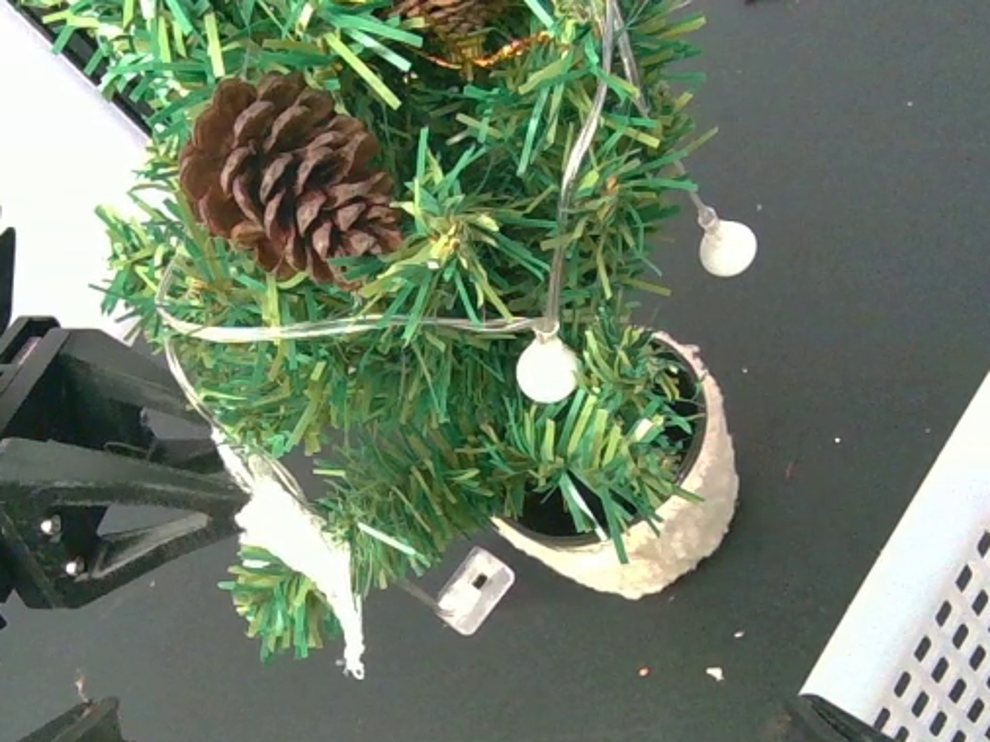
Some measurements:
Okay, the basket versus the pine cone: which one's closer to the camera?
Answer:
pine cone
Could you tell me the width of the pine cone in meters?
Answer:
0.045
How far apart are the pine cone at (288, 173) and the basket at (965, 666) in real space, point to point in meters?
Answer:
0.208
